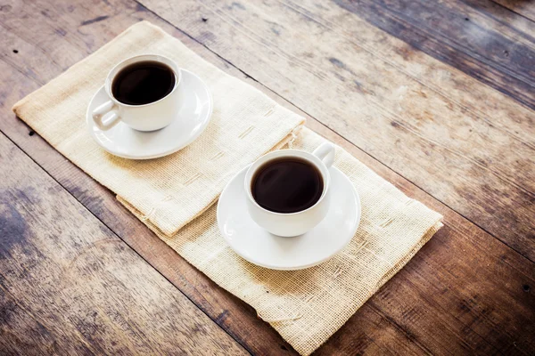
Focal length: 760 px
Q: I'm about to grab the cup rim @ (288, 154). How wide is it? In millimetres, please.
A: about 84 mm
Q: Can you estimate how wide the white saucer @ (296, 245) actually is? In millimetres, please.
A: about 136 mm
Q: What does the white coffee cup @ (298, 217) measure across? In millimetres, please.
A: about 87 mm
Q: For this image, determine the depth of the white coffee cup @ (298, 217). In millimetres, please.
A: about 721 mm
